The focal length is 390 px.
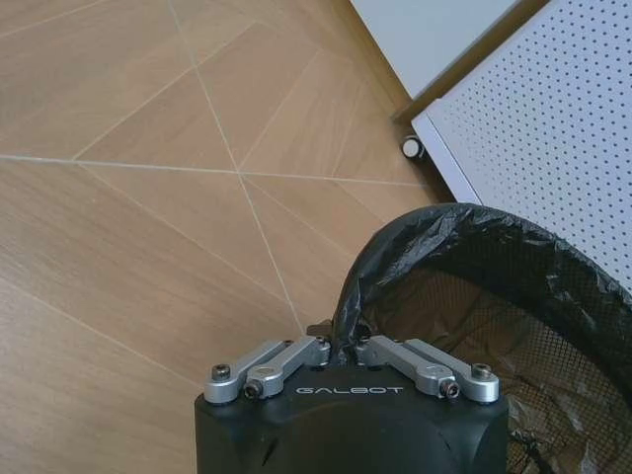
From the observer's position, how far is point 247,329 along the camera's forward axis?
43.0 cm

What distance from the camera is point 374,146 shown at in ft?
2.853

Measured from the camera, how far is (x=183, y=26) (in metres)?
0.641

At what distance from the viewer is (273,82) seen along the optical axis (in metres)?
0.731

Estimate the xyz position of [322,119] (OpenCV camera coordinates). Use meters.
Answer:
(0.009, -0.249, 0.778)

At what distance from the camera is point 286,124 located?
686mm

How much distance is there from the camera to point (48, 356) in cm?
30.7

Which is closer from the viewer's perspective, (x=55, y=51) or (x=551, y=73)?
(x=55, y=51)

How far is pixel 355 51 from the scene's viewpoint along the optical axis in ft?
3.504

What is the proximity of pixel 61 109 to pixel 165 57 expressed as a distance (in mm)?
204

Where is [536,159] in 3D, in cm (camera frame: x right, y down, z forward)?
(41.9, -16.2, 73.7)

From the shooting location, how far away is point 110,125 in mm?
452

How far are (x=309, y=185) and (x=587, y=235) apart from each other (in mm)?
506

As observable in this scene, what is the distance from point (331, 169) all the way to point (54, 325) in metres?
0.498

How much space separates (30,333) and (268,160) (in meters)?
0.388

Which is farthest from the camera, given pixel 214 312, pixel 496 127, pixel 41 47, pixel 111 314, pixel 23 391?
pixel 496 127

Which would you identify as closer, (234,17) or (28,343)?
(28,343)
